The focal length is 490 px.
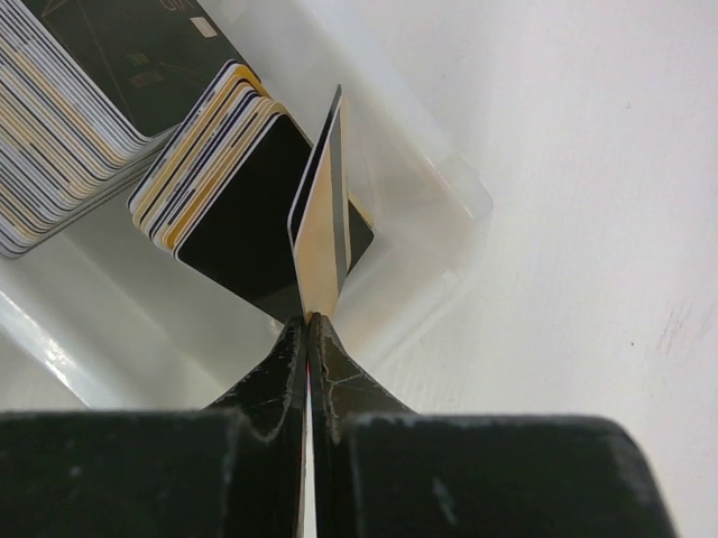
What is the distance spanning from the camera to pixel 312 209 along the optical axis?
4.91 inches

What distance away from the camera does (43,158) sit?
112 mm

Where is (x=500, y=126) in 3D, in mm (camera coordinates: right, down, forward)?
(65, -67, 233)

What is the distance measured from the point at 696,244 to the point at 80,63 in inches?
11.84

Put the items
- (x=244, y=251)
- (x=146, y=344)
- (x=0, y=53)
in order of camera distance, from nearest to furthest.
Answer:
(x=0, y=53), (x=244, y=251), (x=146, y=344)

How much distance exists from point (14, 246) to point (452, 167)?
0.118 meters

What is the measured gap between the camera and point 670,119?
0.263 m

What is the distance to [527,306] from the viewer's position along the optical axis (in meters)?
0.248

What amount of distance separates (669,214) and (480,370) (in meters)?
0.132

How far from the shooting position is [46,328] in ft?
0.364

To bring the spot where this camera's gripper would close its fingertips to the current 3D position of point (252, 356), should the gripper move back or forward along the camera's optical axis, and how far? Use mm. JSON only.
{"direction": "forward", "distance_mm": 58}

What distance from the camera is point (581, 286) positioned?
0.257 metres

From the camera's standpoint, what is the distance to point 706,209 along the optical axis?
10.90 inches

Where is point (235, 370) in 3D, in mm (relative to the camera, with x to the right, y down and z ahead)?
(-54, 44, 204)

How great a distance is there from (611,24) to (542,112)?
0.186 feet

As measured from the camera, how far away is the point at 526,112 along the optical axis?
0.236m

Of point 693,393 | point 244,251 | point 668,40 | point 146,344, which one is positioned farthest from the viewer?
point 693,393

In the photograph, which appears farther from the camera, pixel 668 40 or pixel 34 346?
pixel 668 40

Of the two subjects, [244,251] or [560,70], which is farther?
[560,70]

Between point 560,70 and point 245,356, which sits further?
point 560,70

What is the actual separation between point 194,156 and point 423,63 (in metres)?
0.126

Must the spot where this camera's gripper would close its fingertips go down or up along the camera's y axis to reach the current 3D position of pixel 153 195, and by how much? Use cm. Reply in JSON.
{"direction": "up", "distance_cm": 3.8}

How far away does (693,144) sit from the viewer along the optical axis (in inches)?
10.60

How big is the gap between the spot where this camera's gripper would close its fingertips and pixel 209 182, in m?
0.052

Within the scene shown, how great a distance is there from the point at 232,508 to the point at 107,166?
0.354ft

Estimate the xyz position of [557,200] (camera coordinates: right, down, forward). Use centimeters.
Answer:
(9.6, -3.4, 24.6)

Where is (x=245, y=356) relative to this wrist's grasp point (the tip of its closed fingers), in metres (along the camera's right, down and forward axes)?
(-0.033, 0.021, 0.056)
